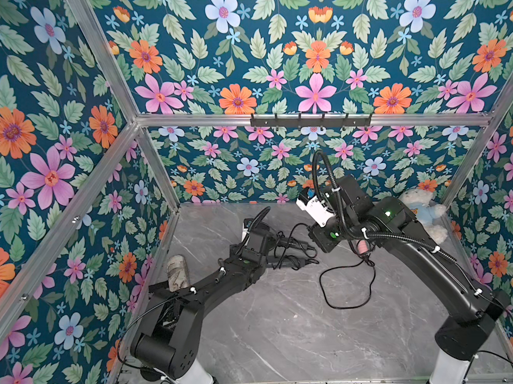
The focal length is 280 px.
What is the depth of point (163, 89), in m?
0.880
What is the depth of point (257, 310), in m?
0.930
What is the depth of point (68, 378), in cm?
70.6
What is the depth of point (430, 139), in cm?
102.7
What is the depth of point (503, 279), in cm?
94.0
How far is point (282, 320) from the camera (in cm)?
90.8
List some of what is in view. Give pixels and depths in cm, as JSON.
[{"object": "black hook rail", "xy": [276, 122], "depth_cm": 93.4}]
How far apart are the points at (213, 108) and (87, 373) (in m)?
0.859
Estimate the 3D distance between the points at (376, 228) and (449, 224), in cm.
90.0
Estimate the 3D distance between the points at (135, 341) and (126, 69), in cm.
79.5
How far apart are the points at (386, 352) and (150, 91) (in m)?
1.084
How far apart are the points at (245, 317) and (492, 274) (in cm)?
86.7
